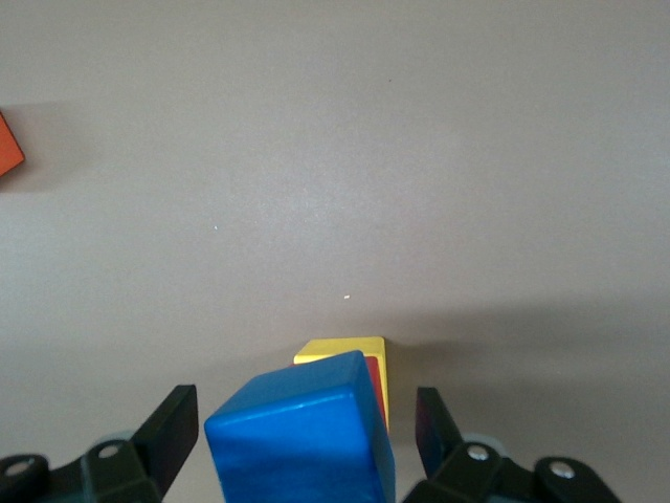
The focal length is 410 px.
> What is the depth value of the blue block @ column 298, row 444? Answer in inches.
4.8
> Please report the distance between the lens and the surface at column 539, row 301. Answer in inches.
9.9
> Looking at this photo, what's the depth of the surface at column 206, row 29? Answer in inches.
11.0
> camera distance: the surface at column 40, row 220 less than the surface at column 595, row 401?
No.
